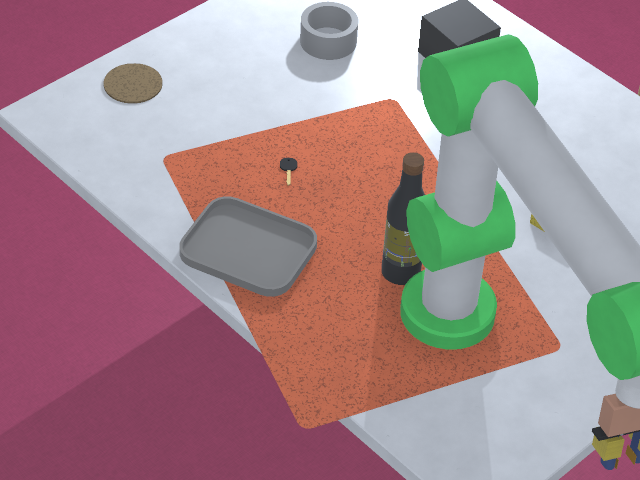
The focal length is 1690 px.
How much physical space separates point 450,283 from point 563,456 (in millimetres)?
288

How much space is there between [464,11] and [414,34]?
115 millimetres

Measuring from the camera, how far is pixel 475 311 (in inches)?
96.68

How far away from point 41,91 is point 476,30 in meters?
0.733

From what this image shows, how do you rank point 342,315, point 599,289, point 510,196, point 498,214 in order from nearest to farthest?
point 599,289 < point 498,214 < point 342,315 < point 510,196

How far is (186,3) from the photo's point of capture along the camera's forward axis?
410.1 cm

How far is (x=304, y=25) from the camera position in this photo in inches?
113.13

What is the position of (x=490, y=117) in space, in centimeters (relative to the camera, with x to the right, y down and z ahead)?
(21.3, -15.3, 211.0)

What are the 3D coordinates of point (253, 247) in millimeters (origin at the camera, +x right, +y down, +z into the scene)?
(-101, 11, 2569)

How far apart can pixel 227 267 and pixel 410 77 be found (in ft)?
1.776

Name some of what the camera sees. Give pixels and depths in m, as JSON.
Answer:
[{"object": "key", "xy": [288, 167], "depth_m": 2.694}, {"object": "tray", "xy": [248, 246], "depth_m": 2.570}]

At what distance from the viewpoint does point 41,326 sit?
3369mm

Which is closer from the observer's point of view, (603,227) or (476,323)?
(603,227)

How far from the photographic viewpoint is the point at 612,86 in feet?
9.421

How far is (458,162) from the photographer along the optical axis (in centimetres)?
222.6

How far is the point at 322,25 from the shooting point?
2943 mm

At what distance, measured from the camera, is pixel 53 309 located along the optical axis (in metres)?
3.402

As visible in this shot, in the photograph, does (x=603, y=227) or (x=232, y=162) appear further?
(x=232, y=162)
